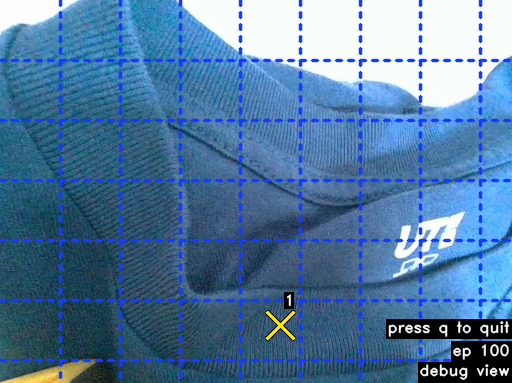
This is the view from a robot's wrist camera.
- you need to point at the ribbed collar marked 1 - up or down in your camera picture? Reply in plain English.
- Up, in the camera frame.
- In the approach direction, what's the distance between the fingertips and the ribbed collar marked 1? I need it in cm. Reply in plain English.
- 0.8 centimeters or so.
